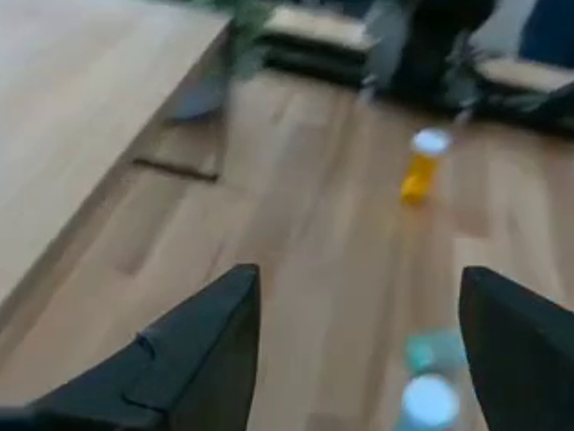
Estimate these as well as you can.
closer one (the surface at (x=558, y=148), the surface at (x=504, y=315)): the surface at (x=504, y=315)
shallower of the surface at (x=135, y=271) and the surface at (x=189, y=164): the surface at (x=135, y=271)
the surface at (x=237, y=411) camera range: 8.6 cm
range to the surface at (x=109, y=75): 32.9 cm
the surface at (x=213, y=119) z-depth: 57.2 cm
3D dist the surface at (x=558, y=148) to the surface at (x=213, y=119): 36.8 cm
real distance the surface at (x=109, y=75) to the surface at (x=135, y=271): 14.7 cm
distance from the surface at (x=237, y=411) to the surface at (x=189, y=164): 44.4 cm
